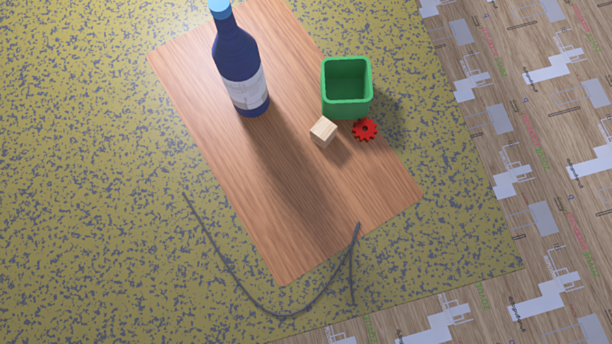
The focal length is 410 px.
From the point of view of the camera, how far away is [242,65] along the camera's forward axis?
2.112 feet

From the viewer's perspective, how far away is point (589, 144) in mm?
1426

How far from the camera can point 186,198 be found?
0.779 meters

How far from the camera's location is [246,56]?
637 millimetres

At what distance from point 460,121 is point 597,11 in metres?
1.233

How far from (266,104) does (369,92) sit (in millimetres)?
204

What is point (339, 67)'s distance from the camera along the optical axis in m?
0.802

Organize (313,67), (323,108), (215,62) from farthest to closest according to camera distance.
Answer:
(313,67)
(323,108)
(215,62)

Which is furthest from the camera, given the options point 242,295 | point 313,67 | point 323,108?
point 313,67

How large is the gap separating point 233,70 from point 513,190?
112.9cm

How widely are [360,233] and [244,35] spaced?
1.321ft

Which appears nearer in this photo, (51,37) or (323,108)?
(323,108)

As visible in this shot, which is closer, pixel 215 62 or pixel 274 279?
pixel 215 62

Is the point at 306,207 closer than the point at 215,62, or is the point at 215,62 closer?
the point at 215,62

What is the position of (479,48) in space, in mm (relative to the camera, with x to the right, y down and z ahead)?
(659, -470, 1539)

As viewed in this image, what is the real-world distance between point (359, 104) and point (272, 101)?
0.188 metres

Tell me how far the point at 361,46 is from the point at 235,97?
0.307 m

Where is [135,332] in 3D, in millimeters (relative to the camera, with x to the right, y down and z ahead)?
(-302, 285, 719)

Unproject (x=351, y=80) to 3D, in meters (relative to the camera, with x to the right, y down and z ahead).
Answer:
(0.094, -0.191, 0.843)

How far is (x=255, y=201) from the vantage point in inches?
30.67

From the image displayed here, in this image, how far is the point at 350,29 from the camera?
0.881m

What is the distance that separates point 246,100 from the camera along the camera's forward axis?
0.751 meters

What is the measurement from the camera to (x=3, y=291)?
743 millimetres
